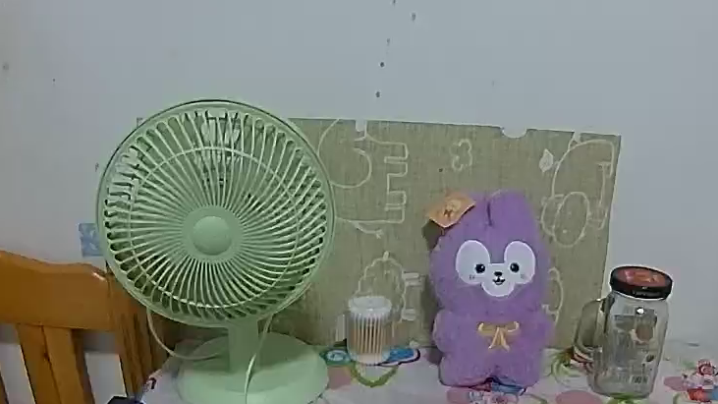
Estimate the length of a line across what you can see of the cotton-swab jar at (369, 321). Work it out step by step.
Physical size ~ 8.6 cm
Opposite edges: (369, 295), (369, 365)
Size in the image = 365 - 295 = 70 px
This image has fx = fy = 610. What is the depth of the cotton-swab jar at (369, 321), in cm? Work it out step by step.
Depth = focal length * physical size / size in the image = 610 * 8.6 / 70 = 74.9 cm
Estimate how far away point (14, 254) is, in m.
0.69
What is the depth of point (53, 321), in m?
0.70
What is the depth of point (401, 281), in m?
0.75
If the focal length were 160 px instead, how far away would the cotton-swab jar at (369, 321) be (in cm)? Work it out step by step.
Depth = focal length * physical size / size in the image = 160 * 8.6 / 70 = 19.7 cm
